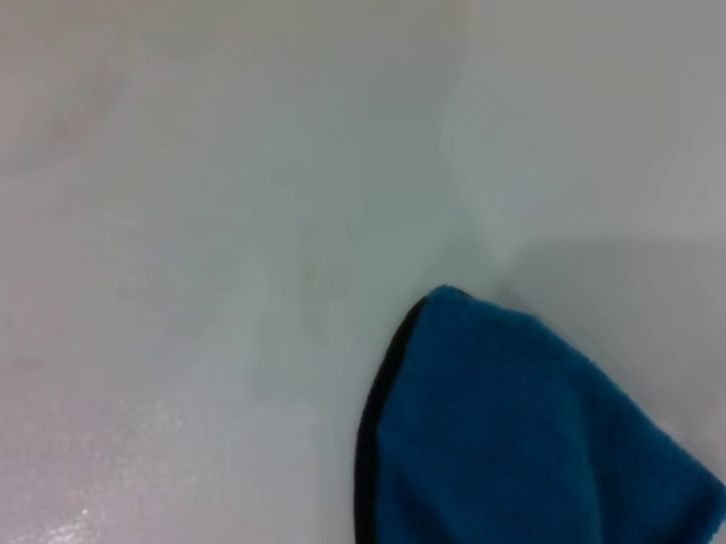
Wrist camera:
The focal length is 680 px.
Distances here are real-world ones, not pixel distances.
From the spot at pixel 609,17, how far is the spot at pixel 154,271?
0.159 m

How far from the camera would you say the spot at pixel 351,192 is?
Roughly 0.204 m.

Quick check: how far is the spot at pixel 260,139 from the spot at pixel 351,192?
Straight line: 0.030 m.

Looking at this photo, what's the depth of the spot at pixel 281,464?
Estimated at 0.199 m.

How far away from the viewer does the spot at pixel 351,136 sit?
0.203 m.

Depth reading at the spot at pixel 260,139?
The camera is 0.199 m from the spot at pixel 260,139.

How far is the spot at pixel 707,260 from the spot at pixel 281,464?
About 0.149 m apart.

